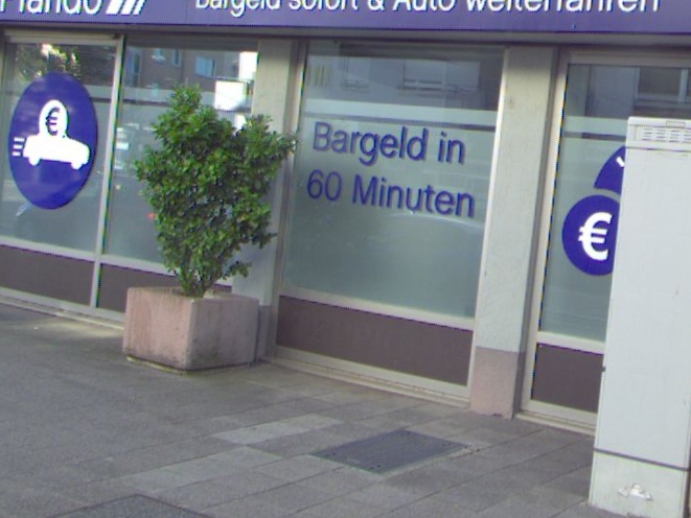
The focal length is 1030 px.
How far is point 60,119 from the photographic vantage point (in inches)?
389

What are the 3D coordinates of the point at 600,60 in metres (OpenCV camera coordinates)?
(1.66, -1.26, 6.54)

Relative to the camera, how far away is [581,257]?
21.8 ft

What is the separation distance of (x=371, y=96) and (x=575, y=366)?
3250 mm

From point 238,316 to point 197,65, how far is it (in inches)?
179

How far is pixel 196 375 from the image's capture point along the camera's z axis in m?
7.52

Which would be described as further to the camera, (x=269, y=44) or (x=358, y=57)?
(x=358, y=57)

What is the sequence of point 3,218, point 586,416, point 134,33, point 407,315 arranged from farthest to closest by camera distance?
point 3,218, point 134,33, point 407,315, point 586,416

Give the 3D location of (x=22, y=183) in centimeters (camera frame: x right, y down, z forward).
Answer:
(-288, -67, 1014)

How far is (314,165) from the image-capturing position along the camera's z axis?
8.30 m

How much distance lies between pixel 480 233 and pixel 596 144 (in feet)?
3.45

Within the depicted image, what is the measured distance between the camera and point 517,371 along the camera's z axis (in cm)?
680

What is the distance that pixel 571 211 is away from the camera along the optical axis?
6.86 meters

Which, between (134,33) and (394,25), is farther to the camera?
(134,33)

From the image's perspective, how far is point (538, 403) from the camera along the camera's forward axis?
6728mm

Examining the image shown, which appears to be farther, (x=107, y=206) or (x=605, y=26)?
(x=107, y=206)

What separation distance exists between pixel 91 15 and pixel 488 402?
4.50 meters

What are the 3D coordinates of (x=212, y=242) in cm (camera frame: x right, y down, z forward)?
(-90, -11, 759)

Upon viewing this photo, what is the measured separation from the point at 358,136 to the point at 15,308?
3.69 meters

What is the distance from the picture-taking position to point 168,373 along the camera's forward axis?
24.8ft

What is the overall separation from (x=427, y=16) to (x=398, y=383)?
250 centimetres

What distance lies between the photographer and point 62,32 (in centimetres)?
968

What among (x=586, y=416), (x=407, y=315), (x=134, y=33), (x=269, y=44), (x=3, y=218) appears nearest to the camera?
(x=586, y=416)
